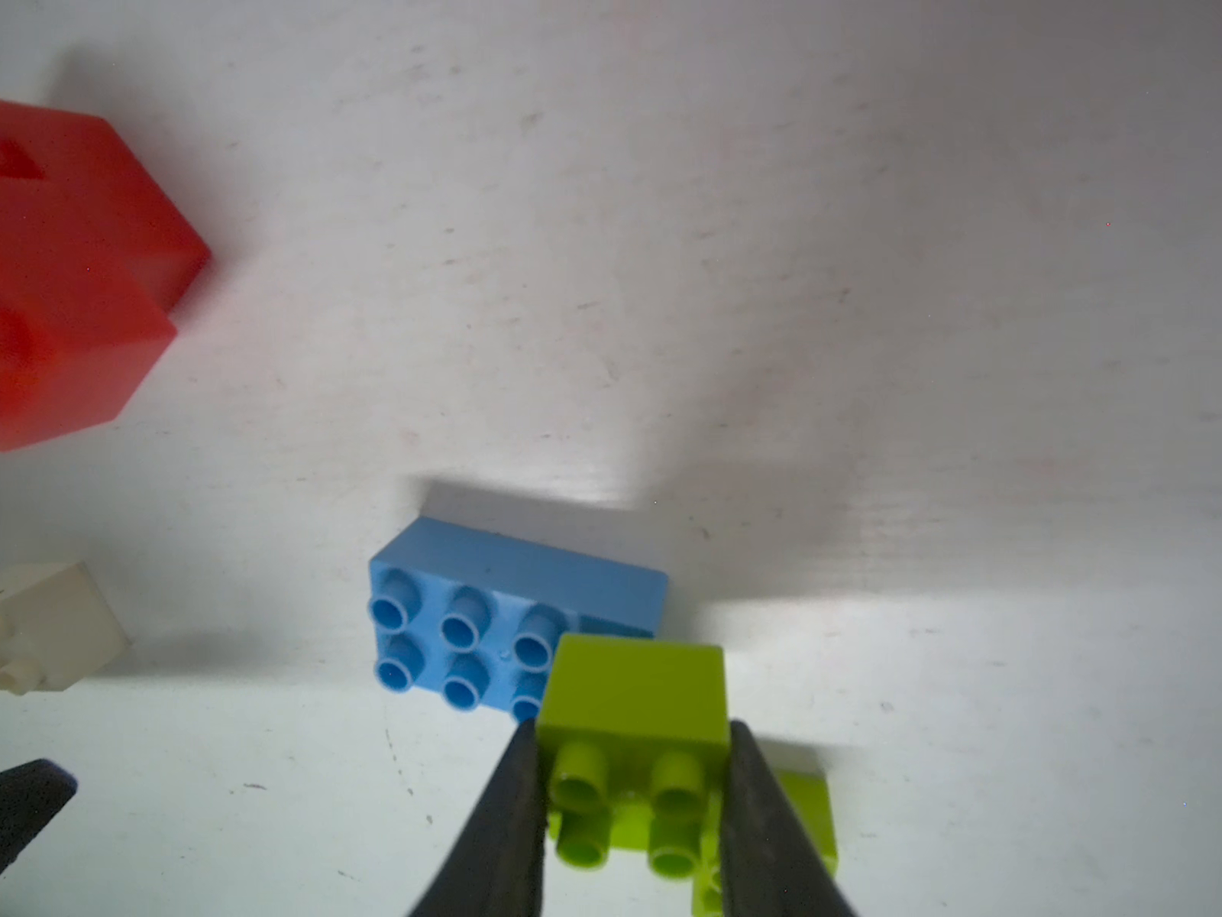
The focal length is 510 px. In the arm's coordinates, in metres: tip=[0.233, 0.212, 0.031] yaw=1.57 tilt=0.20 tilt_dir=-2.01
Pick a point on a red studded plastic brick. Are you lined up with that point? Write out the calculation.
Red studded plastic brick: at (47, 253)
Where the gripper would land: (627, 750)
Gap right in the picture: about -0.099 m
Gap up in the picture: about 0.080 m
Picture right, in the arm's axes = (cos(yaw), sin(yaw)) = (cos(1.57), sin(1.57)) = (0.001, 1.000)
Picture up, in the arm's axes = (-sin(yaw), cos(yaw)) = (-1.000, 0.001)
Move = gap right * picture right + gap up * picture up = -0.099 * (0.001, 1.000) + 0.080 * (-1.000, 0.001) = (-0.080, -0.099) m
New position = tip + move = (0.233, 0.212) + (-0.080, -0.099) = (0.153, 0.113) m
Length of the move = sqrt((-0.080)^2 + (-0.099)^2) = 0.127 m
Lined up (within 0.02 m)? 0.127 >= 0.02, so no
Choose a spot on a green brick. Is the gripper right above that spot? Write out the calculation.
Green brick: at (633, 714)
Where the gripper would land: (627, 750)
Gap right in the picture: about 0.002 m
Gap up in the picture: about 0.017 m
Picture right, in the arm's axes = (cos(yaw), sin(yaw)) = (cos(1.57), sin(1.57)) = (0.001, 1.000)
Picture up, in the arm's axes = (-sin(yaw), cos(yaw)) = (-1.000, 0.001)
Move = gap right * picture right + gap up * picture up = 0.002 * (0.001, 1.000) + 0.017 * (-1.000, 0.001) = (-0.017, 0.002) m
New position = tip + move = (0.233, 0.212) + (-0.017, 0.002) = (0.216, 0.214) m
Length of the move = sqrt((-0.017)^2 + 0.002^2) = 0.017 m
Lined up (within 0.02 m)? 0.017 < 0.02, so yes
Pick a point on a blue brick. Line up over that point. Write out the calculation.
Blue brick: at (475, 597)
Where the gripper would land: (627, 750)
Gap right in the picture: about -0.034 m
Gap up in the picture: about 0.019 m
Picture right, in the arm's axes = (cos(yaw), sin(yaw)) = (cos(1.57), sin(1.57)) = (0.001, 1.000)
Picture up, in the arm's axes = (-sin(yaw), cos(yaw)) = (-1.000, 0.001)
Move = gap right * picture right + gap up * picture up = -0.034 * (0.001, 1.000) + 0.019 * (-1.000, 0.001) = (-0.019, -0.034) m
New position = tip + move = (0.233, 0.212) + (-0.019, -0.034) = (0.214, 0.178) m
Length of the move = sqrt((-0.019)^2 + (-0.034)^2) = 0.039 m
Already lined up (within 0.02 m)? 0.039 >= 0.02, so no
